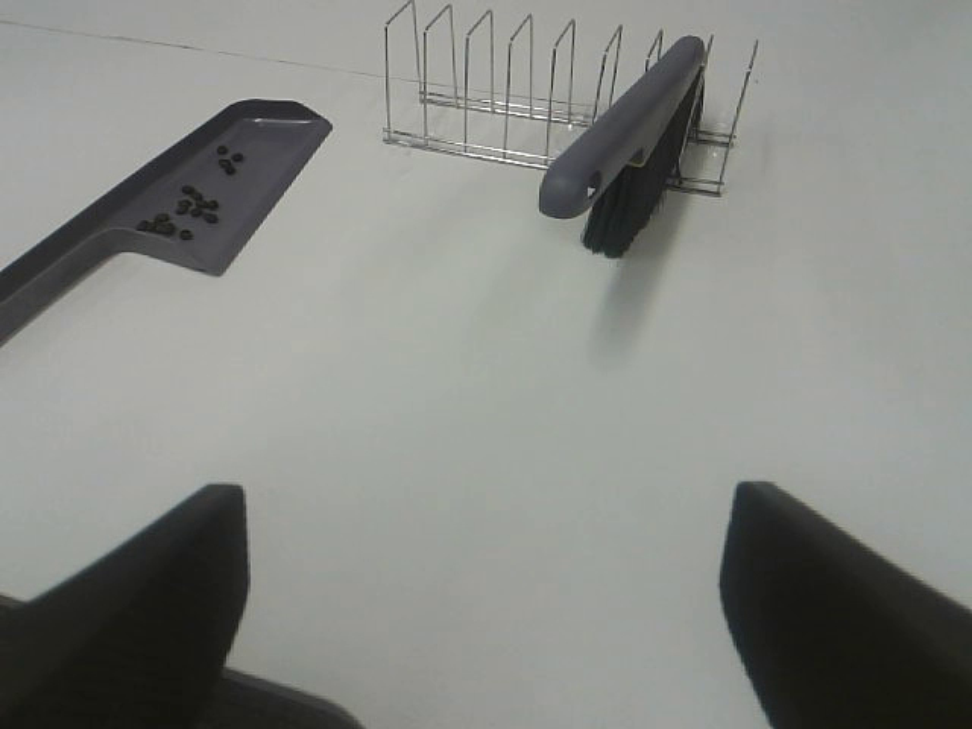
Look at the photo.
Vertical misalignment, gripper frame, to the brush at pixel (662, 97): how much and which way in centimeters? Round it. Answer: Around 4 centimeters up, I think.
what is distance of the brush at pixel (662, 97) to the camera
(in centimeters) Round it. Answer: Depth: 49 centimeters.
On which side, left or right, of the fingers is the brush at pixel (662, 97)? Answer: The answer is right.
